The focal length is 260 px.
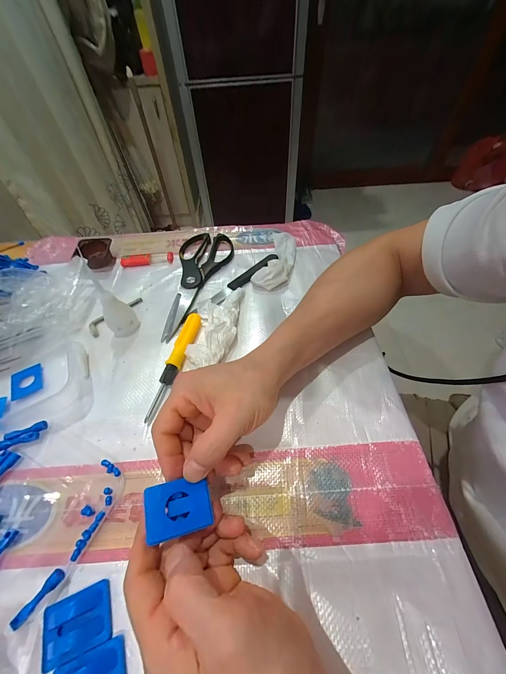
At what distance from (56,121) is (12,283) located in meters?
0.93

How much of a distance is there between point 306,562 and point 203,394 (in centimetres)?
15.2

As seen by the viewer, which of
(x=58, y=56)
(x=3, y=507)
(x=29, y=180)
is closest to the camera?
(x=3, y=507)

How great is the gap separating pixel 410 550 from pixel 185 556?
0.566 ft

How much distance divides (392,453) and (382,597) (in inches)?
4.09

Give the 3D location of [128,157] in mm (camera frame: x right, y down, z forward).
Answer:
(-662, -957, 1410)

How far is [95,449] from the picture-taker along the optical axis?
0.26 m

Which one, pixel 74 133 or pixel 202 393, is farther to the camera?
pixel 74 133

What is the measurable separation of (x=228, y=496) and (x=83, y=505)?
0.421 ft

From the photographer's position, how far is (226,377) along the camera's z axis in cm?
21.2

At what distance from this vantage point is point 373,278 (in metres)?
0.29

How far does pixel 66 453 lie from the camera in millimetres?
262

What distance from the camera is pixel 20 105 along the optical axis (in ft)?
2.44

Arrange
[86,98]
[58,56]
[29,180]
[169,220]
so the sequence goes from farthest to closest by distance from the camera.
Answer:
1. [169,220]
2. [86,98]
3. [58,56]
4. [29,180]

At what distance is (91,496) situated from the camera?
23.6 centimetres

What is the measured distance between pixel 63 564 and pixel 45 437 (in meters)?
0.12

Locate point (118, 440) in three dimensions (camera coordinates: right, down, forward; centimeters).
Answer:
(-13.7, 10.5, 26.9)

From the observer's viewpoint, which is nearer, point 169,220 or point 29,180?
point 29,180

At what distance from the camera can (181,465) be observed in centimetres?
20.1

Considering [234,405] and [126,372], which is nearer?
[234,405]

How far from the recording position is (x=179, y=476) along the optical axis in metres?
0.20

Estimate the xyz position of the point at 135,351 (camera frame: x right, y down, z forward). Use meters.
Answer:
(-0.147, 0.018, 0.332)

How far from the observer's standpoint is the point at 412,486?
23.0 cm
